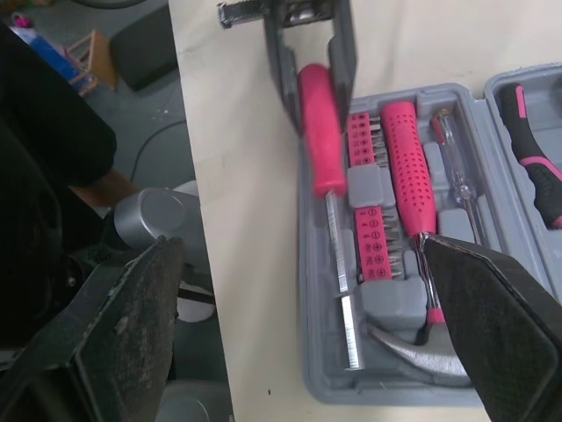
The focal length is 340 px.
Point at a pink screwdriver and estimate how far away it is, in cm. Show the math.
Location: (320, 122)
Edge pixels: (312, 64), (359, 368)
Apparent size = √((359 − 312)² + (368 − 64)²) = 308 px
True size ≈ 17.6 cm
Distance = focal length × true size / apparent size = 340 × 17.6 / 308 = 19.4 cm
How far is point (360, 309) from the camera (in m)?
0.194
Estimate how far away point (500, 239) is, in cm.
18.8
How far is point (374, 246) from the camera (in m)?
0.204
